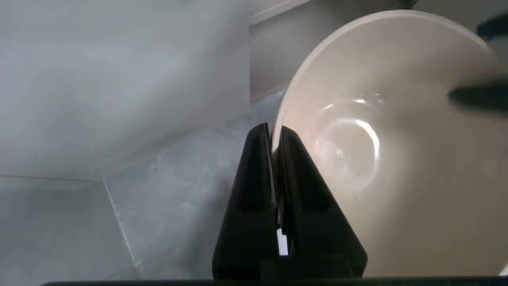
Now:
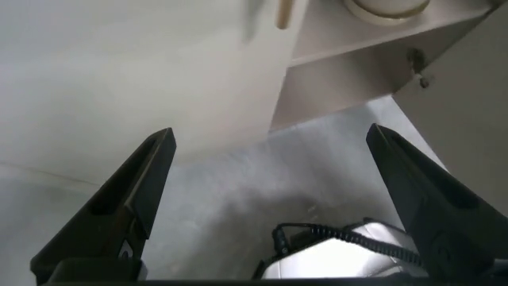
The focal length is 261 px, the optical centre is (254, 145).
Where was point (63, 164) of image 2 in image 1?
[26, 165]
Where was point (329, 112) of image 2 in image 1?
hidden
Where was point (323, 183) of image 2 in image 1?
hidden
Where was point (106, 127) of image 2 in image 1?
[54, 120]
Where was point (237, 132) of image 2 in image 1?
[214, 105]
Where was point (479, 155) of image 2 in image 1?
hidden
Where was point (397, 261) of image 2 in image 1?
hidden
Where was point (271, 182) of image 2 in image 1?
hidden
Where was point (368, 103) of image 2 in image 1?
hidden
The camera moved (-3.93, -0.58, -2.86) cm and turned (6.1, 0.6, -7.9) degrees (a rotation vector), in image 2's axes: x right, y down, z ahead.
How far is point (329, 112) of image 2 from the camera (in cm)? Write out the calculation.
Same point in image 1: hidden, so can't triangulate
Estimated depth ≈ 65.2 cm
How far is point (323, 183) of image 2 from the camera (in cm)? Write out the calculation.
Same point in image 1: hidden, so can't triangulate
Estimated depth ≈ 72.3 cm
